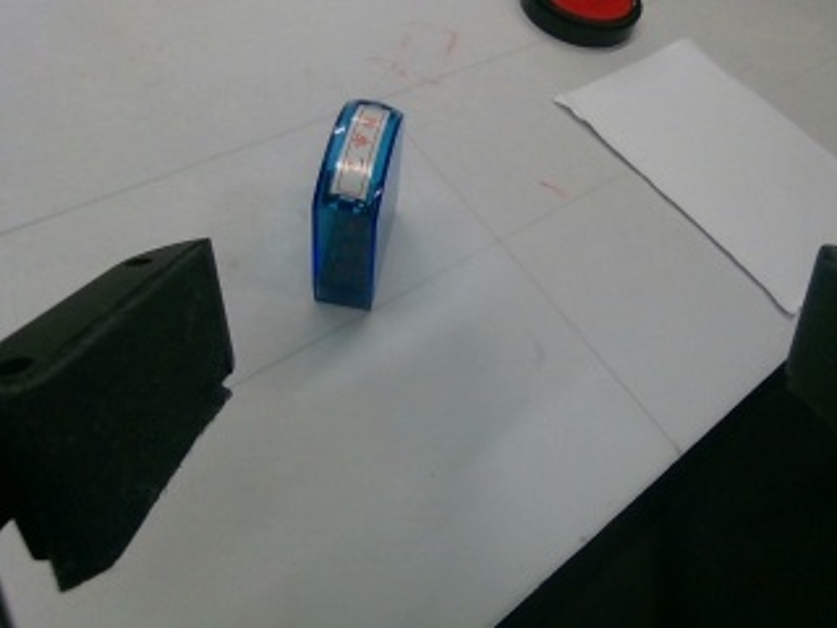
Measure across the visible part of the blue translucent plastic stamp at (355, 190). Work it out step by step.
True size ≈ 6.7 cm
Edges: (337, 302), (370, 103)
Size in the image = √((370 - 337)² + (302 - 103)²) = 202 px
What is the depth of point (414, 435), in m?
0.187
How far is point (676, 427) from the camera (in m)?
0.207
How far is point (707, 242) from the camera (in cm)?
25.5
